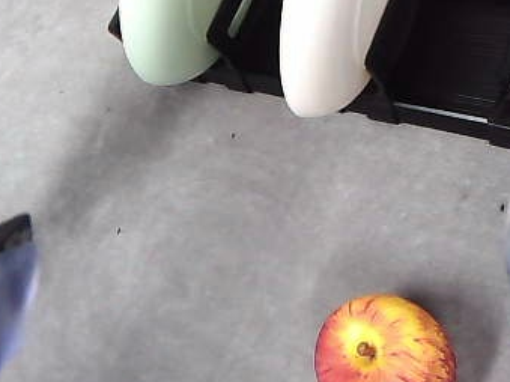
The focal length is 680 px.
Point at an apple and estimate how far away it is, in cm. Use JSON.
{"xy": [384, 364], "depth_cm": 34.9}
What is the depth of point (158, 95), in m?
0.600
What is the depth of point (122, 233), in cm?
54.4
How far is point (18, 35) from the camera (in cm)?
73.9
